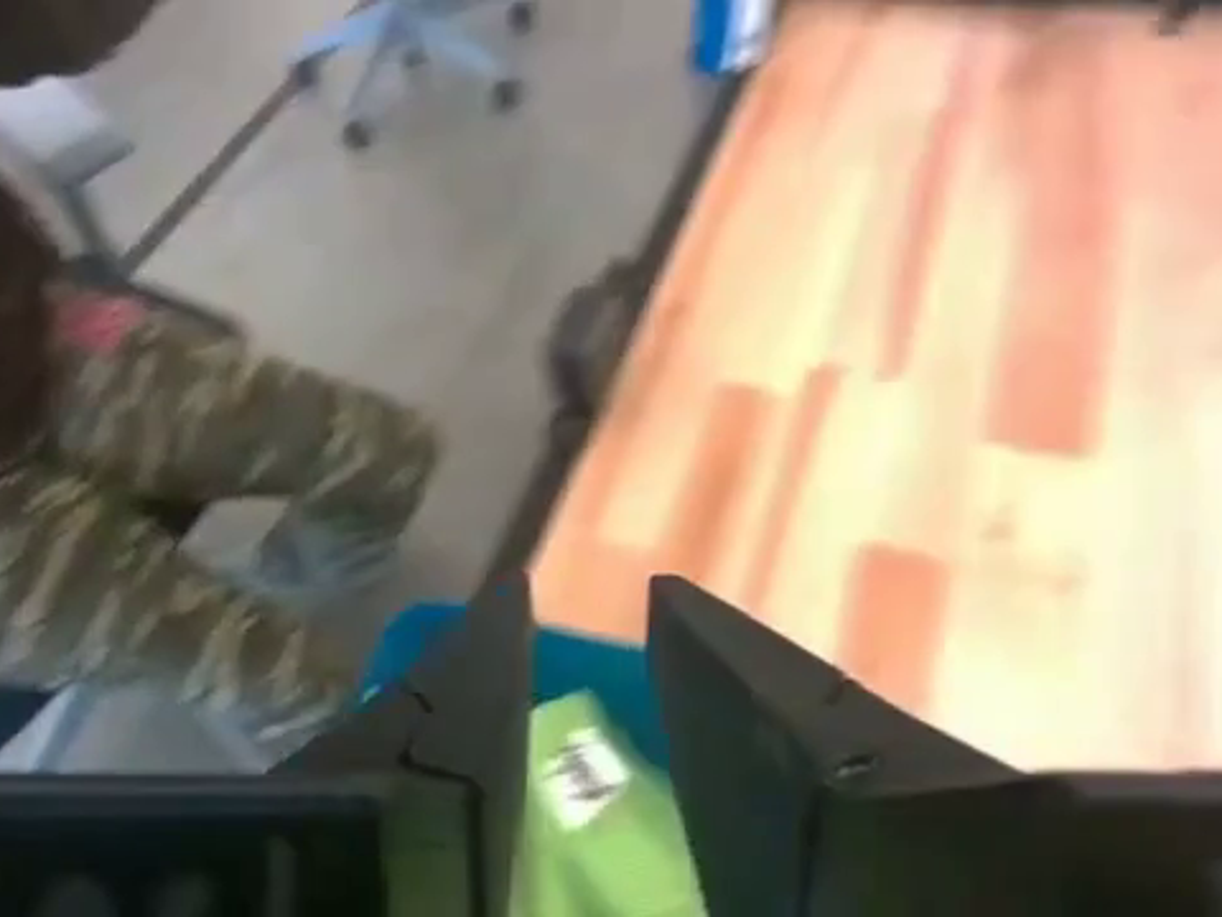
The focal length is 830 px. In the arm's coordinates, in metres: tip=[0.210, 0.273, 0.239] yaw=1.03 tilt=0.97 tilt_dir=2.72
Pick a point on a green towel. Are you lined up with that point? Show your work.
Green towel: pixel (604, 862)
Where the gripper would land, going straight down: (638, 841)
Gap right in the picture ≈ -0.010 m
Gap up in the picture ≈ -0.006 m
Picture right, in the arm's axes = (cos(yaw), sin(yaw)) = (cos(1.03), sin(1.03)) = (0.515, 0.857)
Picture up, in the arm's axes = (-sin(yaw), cos(yaw)) = (-0.857, 0.515)
Move = gap right · picture right + gap up · picture up = -0.010 · (0.515, 0.857) + (-0.006) · (-0.857, 0.515) = (0.000, -0.012) m
New position = tip + move = (0.210, 0.273) + (0.000, -0.012) = (0.210, 0.261) m
Length of the move = √(0.000² + (-0.012)²) = 0.012 m
Lined up (within 0.02 m)? 0.012 < 0.02, so yes
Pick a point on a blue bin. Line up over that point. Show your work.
Blue bin: pixel (584, 663)
Where the gripper would land, going straight down: (638, 841)
Gap right in the picture ≈ -0.017 m
Gap up in the picture ≈ 0.077 m
Picture right, in the arm's axes = (cos(yaw), sin(yaw)) = (cos(1.03), sin(1.03)) = (0.515, 0.857)
Picture up, in the arm's axes = (-sin(yaw), cos(yaw)) = (-0.857, 0.515)
Move = gap right · picture right + gap up · picture up = -0.017 · (0.515, 0.857) + 0.077 · (-0.857, 0.515) = (-0.075, 0.025) m
New position = tip + move = (0.210, 0.273) + (-0.075, 0.025) = (0.135, 0.298) m
Length of the move = √((-0.075)² + 0.025²) = 0.079 m
Lined up already (within 0.02 m)? 0.079 ≥ 0.02, so no
